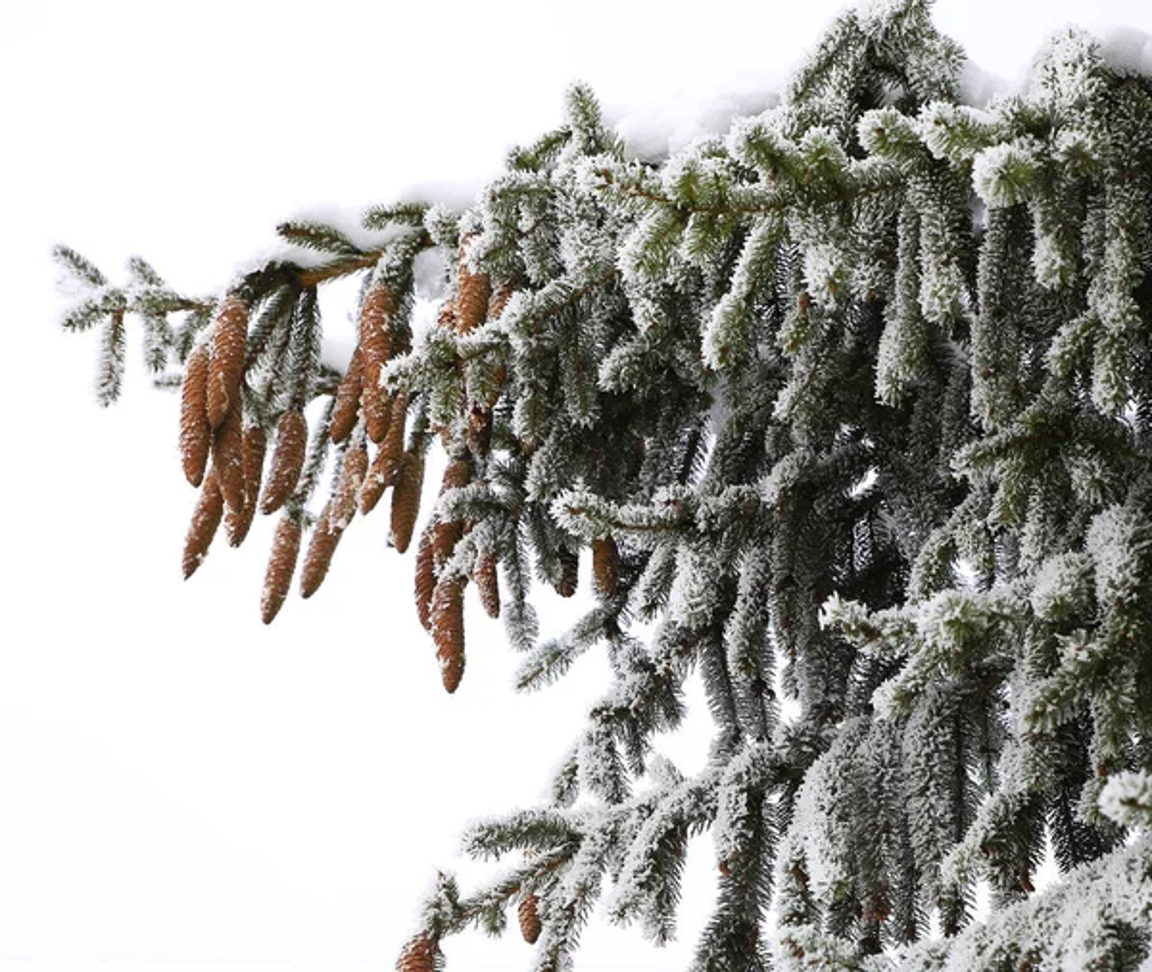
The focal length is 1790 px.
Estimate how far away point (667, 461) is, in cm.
160.8
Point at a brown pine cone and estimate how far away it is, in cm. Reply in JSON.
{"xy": [375, 356], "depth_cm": 142.1}
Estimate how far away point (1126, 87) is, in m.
1.213
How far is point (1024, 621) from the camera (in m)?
1.150
